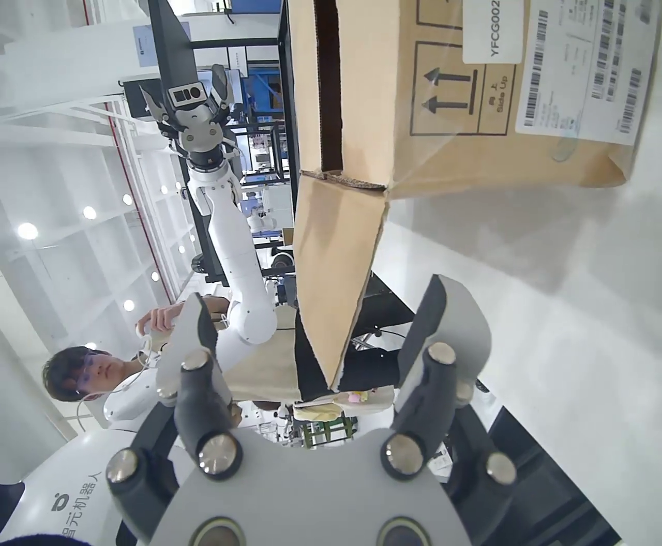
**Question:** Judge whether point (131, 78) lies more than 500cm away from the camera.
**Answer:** No.

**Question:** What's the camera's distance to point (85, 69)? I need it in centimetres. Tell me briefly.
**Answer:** 257.5cm or so.

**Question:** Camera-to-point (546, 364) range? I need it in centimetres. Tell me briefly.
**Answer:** Maybe 21.0cm.

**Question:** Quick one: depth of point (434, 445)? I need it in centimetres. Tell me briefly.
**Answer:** Roughly 6.1cm from the viewpoint.

